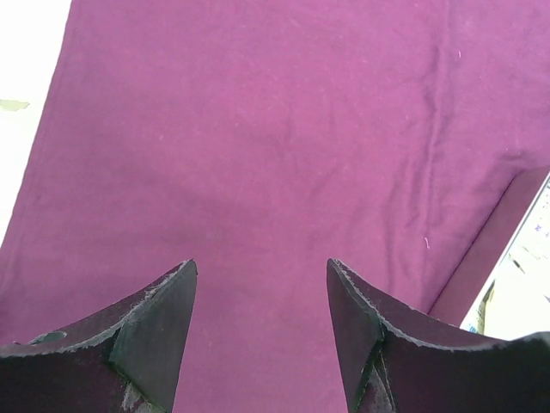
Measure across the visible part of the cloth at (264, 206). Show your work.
Real size ≈ 38.8 cm
Edge pixels: (15, 206), (492, 206)
Size in pixels = 492 − 15 = 477 px
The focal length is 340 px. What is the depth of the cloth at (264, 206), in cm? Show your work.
Depth = focal length × real size / size in pixels = 340 × 38.8 / 477 = 27.7 cm
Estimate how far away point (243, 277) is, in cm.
24.0
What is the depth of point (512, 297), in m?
0.282
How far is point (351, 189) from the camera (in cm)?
27.7
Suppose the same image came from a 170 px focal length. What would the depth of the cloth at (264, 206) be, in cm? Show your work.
Depth = focal length × real size / size in pixels = 170 × 38.8 / 477 = 13.8 cm
